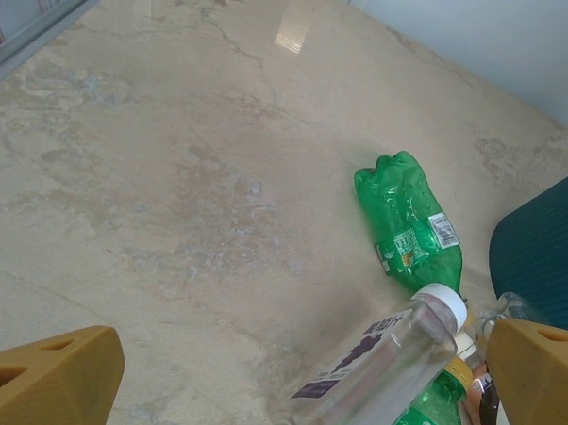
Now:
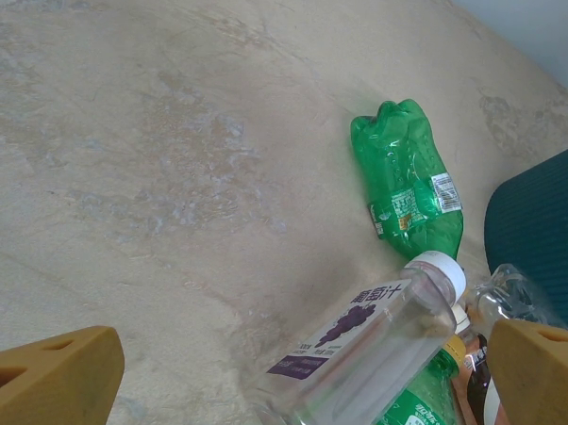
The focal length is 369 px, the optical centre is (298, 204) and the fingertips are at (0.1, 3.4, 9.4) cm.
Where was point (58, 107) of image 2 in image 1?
[113, 182]
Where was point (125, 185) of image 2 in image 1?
[165, 241]
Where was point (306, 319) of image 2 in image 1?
[324, 350]
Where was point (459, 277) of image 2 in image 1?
[460, 306]
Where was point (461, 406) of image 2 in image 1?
out of view
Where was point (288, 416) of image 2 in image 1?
out of view
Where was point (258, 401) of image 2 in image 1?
[282, 421]
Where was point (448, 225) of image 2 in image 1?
[449, 259]
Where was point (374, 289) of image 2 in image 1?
[382, 321]
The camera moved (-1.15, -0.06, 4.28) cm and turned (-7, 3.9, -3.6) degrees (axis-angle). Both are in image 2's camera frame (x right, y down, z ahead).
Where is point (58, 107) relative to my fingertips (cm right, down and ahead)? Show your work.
In image 1: (113, 182)
Lens distortion: small
Without the rotation = (113, 182) rotated by (7, -3.9, 3.6) degrees = (80, 121)
Shift in x = 80 − 58 = 22 px
Pixels from centre = 80 − 298 = -218 px
Depth = (focal length × move right − pixels from centre × move ahead) ÷ shift = (369 × (-1.15) − (-218) × 4.28) ÷ 22 = (-424.35 − (-933.04)) ÷ 22 = 508.69 ÷ 22 = 23.1 cm
Right of the camera ≈ -15.2 cm
Down from the camera ≈ -6.2 cm
From the fingertips = (right, down, depth) − fingertips = (-15.2, -6.2, 23.1) − (0.1, 3.4, 9.4) = (-15.3, -9.6, 13.7) cm
Between the fingers? no
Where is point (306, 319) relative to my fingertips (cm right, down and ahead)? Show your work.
In image 1: (324, 350)
Lens distortion: small, but the shift is too small to rely on once the turn is undone
Estimated depth ≈ 24.8 cm
Right of the camera = (x − centre x) × depth ÷ focal length = (306 − 298) × 24.8 ÷ 369 = 0.5 cm
Down from the camera = (y − centre y) × depth ÷ focal length = (319 − 204) × 24.8 ÷ 369 = 7.7 cm
From the fingertips = (right, down, depth) − fingertips = (0.5, 7.7, 24.8) − (0.1, 3.4, 9.4) = (0.4, 4.3, 15.4) cm
Between the fingers? no
